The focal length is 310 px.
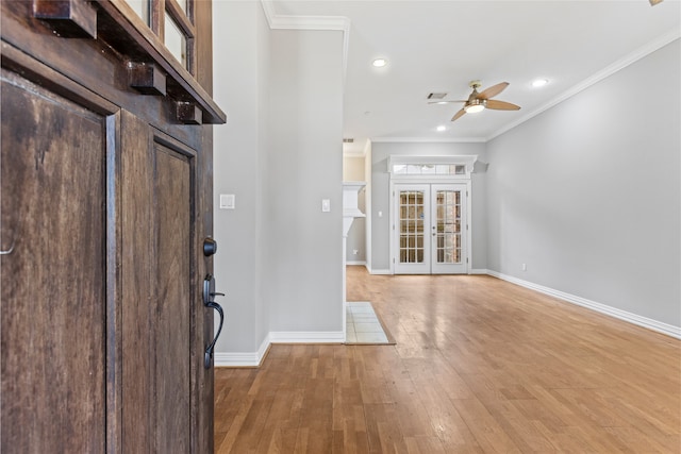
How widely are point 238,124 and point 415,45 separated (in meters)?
2.11

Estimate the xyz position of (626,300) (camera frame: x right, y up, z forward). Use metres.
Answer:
(3.14, -0.81, 3.40)

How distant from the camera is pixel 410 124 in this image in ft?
18.8

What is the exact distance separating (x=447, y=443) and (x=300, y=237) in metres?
1.81

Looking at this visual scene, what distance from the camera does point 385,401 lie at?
1.86m

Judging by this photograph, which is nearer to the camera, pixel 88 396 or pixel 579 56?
pixel 88 396

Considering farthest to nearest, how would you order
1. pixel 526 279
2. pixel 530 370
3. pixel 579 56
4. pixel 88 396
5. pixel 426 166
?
pixel 426 166
pixel 526 279
pixel 579 56
pixel 530 370
pixel 88 396

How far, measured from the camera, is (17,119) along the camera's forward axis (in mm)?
331

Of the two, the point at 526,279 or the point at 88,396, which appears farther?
the point at 526,279

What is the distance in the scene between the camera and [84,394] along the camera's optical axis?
431mm

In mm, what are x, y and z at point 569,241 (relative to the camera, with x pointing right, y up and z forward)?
(3151, -205, 4254)

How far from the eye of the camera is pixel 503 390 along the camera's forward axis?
6.48 feet

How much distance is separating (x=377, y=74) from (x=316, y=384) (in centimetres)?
349

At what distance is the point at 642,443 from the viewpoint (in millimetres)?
1510

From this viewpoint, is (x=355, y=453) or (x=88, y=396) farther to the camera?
(x=355, y=453)

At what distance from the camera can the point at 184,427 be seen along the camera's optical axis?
0.74 meters

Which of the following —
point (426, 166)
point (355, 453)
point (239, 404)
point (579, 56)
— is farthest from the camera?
point (426, 166)

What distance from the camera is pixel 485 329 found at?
3.12m

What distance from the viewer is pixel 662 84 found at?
10.0 ft

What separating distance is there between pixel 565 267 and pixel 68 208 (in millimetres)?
5277

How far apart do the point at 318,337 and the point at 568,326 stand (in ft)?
8.48

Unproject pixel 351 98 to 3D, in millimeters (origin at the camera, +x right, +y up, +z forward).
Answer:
(163, 1878, 4516)

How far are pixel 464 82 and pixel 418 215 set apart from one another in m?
3.06
